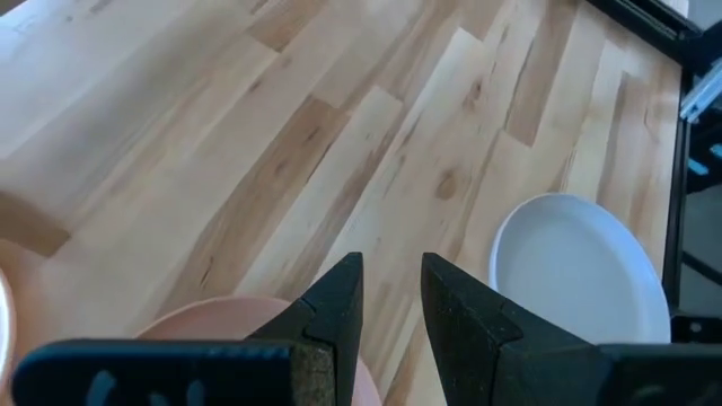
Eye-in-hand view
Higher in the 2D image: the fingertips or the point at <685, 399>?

the fingertips

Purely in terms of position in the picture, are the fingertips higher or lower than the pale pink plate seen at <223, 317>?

higher

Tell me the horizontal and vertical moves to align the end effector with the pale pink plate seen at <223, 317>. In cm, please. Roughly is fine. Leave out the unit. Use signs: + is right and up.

(-11, -10)

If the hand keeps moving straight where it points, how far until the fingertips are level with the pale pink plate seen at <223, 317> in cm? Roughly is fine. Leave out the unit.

11

